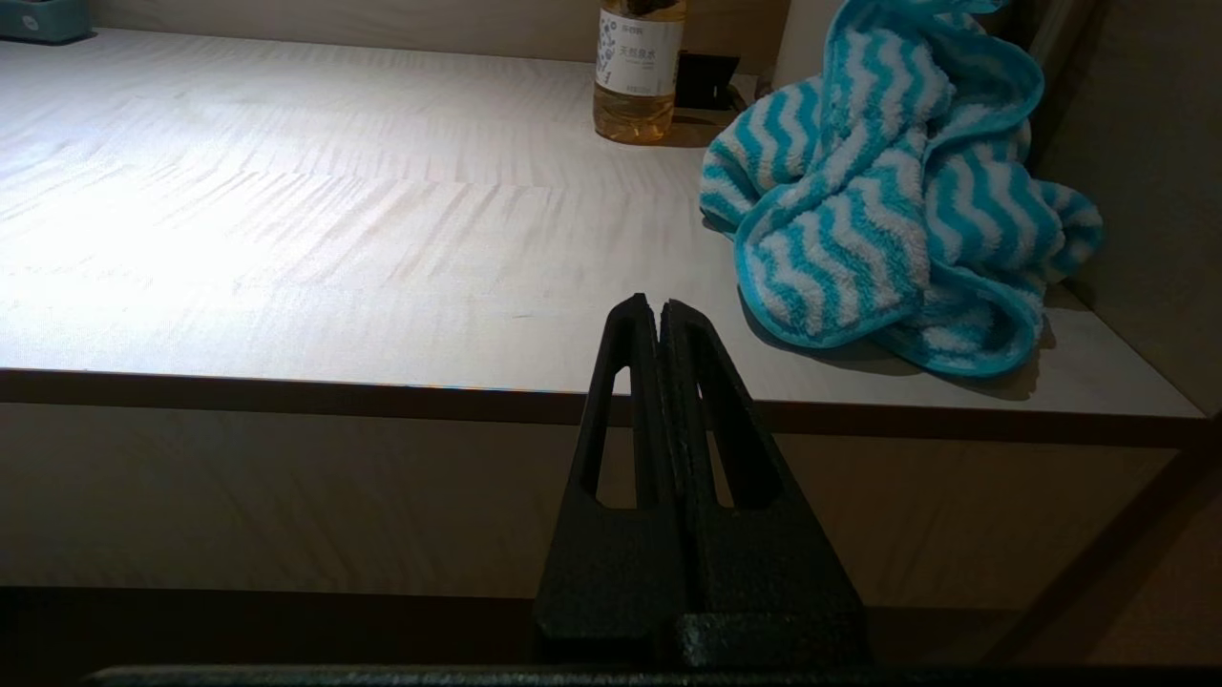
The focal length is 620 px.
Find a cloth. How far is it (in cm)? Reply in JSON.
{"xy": [905, 239], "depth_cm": 27.7}
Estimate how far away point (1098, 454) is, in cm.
29.8
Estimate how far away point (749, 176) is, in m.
0.368
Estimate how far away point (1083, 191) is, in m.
0.361
